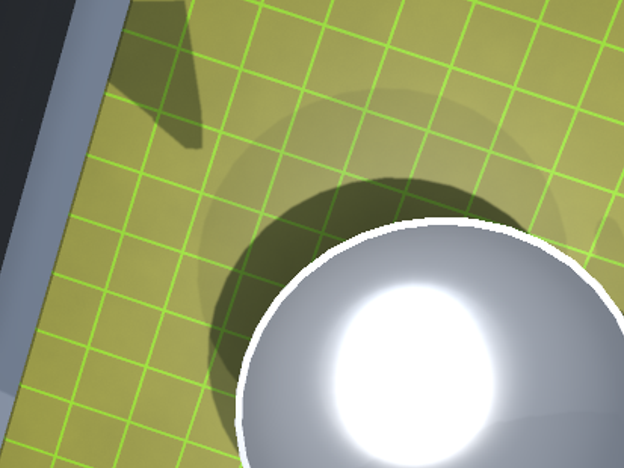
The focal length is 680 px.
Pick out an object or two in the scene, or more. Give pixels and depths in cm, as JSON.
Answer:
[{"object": "bowl", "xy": [438, 406], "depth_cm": 36.0}]

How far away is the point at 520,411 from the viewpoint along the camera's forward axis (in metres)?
0.354

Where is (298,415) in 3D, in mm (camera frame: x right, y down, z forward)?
(-7, 91, 343)

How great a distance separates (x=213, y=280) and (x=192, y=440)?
0.290 feet

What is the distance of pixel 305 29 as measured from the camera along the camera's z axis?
0.335 metres

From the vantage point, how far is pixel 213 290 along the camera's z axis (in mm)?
351

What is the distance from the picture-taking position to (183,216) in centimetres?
34.5

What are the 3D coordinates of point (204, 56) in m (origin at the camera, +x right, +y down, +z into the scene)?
(-0.053, -0.088, 0.335)

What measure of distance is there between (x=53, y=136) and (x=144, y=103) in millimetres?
889

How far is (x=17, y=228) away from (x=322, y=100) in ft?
3.202

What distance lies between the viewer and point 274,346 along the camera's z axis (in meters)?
0.321

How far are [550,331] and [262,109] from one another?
175mm

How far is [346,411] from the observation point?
1.172 ft

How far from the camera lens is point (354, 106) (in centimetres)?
34.1

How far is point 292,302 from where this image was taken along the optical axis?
1.029 ft
